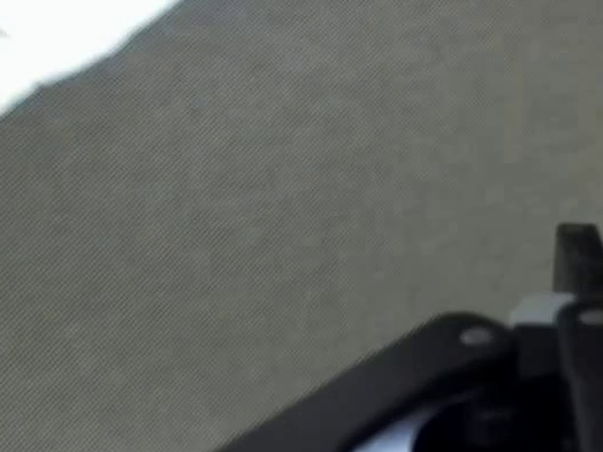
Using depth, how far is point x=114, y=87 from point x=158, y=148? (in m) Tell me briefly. Around 0.028 m, point to point.
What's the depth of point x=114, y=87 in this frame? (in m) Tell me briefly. I'd say 0.331 m.
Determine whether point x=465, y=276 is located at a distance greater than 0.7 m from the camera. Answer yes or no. no
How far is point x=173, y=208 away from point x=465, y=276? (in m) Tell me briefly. About 0.116 m.
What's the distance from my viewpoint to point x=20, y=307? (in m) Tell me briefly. Maybe 0.315 m.
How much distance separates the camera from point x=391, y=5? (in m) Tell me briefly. It's about 0.350 m away.
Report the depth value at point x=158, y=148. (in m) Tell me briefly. That's 0.328 m.
